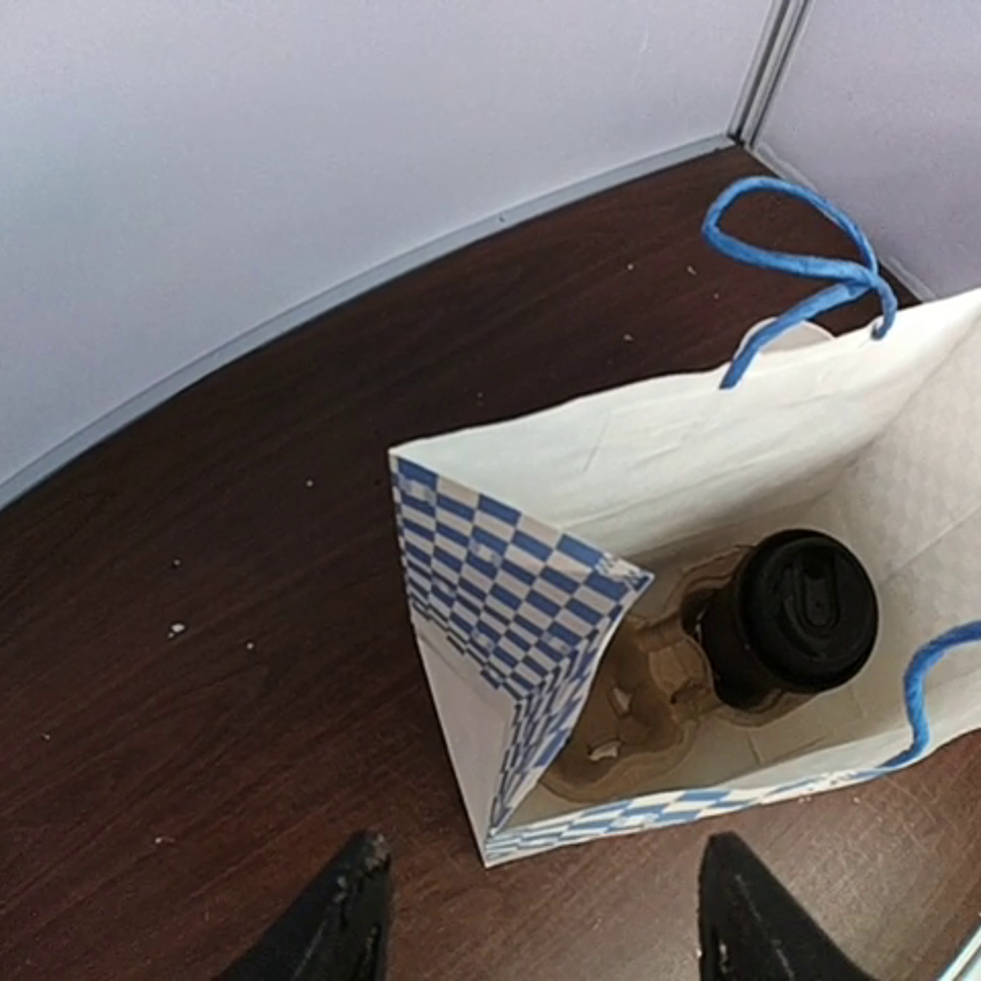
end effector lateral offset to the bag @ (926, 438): right: 7.9 inches
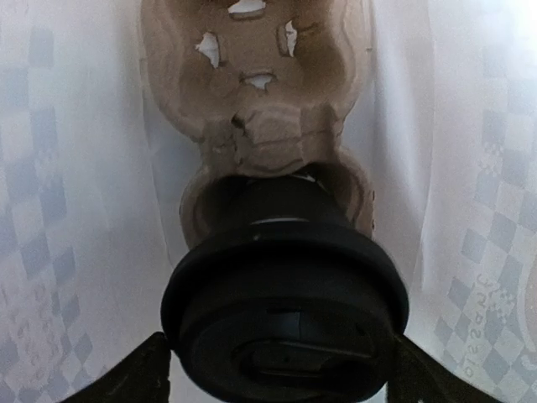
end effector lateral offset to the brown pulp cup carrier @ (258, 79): left: 0.4 inches
